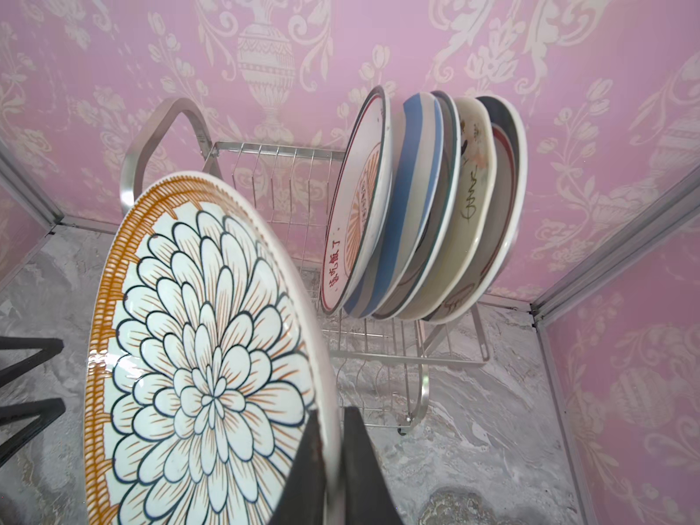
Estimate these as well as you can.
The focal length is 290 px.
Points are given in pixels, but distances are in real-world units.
<question>distance between pixel (589,236) and pixel (594,247)?</question>
<answer>The 3D distance between pixel (589,236) and pixel (594,247) comes to 1.3 in.</answer>
<question>Which one's nearer, pixel (548,203) or the racked plates at pixel (423,204)?</question>
<answer>Pixel (548,203) and the racked plates at pixel (423,204) differ in depth, and the closer of them is the racked plates at pixel (423,204).</answer>
<question>depth of pixel (142,364)</question>
<answer>The distance from the camera to pixel (142,364) is 7.0 in.</answer>
<question>i need the depth for pixel (610,378)</question>
<answer>From where the picture was taken, pixel (610,378) is about 21.3 in away.</answer>
